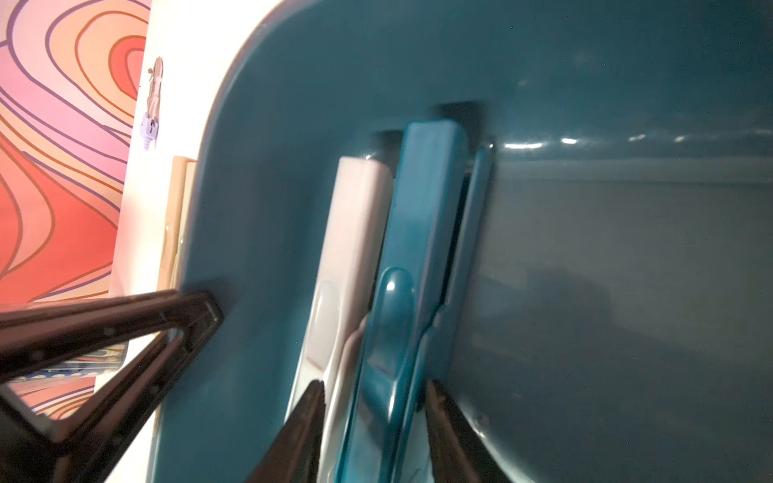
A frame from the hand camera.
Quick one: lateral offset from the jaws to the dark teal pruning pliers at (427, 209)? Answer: right: 1.8 centimeters
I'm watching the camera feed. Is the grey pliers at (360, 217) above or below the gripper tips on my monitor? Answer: above
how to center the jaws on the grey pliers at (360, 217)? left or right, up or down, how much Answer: left: 0.7 centimeters, up: 4.6 centimeters
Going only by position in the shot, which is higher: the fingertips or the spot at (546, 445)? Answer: the fingertips
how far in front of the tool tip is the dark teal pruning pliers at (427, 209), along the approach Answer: 3.1 centimeters
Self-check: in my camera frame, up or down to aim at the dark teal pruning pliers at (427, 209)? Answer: up
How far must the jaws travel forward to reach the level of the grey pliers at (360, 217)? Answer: 4.3 centimeters
